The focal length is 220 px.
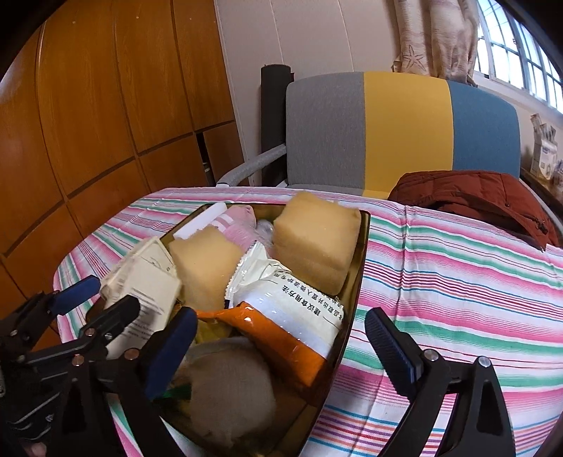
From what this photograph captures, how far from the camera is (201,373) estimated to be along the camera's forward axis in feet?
0.39

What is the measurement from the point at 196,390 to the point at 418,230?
13.51 inches

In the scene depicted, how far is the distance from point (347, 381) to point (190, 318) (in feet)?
0.44

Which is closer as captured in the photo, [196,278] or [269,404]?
[269,404]

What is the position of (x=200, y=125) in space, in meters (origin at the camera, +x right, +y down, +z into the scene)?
(-0.454, -0.686, 1.030)

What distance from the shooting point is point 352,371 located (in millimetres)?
154

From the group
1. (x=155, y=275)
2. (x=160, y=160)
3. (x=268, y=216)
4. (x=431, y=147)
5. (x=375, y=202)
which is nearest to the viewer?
(x=155, y=275)

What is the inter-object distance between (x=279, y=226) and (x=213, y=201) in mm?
361

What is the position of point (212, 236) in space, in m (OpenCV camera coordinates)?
(-0.067, -0.009, 0.205)

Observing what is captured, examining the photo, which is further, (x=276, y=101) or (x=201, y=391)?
(x=276, y=101)

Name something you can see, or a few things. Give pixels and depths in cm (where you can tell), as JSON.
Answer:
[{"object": "pink striped roll", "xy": [239, 221], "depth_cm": 26.9}, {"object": "dark tin container", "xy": [363, 246], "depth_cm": 20.4}, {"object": "red jacket", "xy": [475, 197]}]

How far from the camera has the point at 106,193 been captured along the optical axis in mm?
653

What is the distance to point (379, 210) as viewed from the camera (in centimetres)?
34.5

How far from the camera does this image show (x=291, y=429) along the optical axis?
123 millimetres

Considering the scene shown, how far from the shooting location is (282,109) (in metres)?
0.95

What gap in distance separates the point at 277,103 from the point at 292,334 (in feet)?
3.72

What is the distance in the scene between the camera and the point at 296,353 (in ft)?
0.44

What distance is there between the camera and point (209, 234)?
20.8cm
